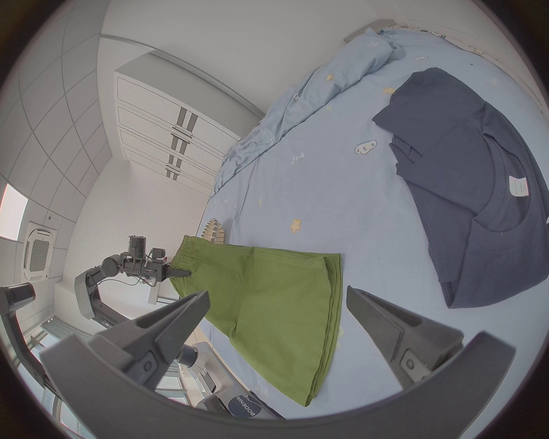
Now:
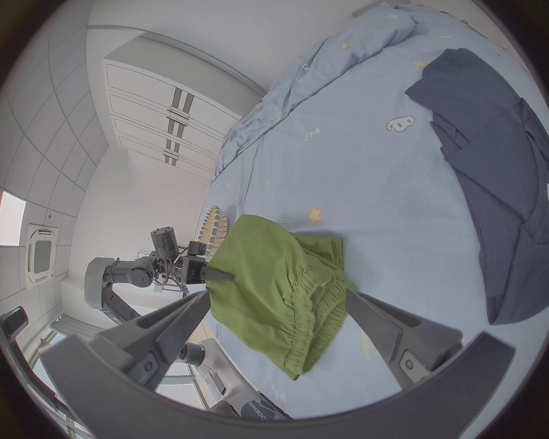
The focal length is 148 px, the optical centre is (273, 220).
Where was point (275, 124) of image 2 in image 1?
[269, 147]
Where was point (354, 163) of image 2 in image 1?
[327, 182]
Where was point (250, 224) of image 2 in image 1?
moved
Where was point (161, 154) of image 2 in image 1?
[164, 168]
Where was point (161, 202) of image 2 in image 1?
[160, 215]
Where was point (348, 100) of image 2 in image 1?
[328, 128]
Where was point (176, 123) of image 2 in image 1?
[179, 140]
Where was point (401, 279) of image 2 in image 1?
[360, 273]
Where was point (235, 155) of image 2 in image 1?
[233, 174]
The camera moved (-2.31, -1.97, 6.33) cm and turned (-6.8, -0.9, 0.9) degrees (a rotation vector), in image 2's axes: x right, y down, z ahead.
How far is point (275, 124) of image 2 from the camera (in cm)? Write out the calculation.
In image 1: (269, 147)
Lens distortion: too large to triangulate
Depth ≈ 56.9 cm
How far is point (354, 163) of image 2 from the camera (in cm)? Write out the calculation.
In image 1: (327, 182)
Lens distortion: too large to triangulate
Depth ≈ 24.2 cm
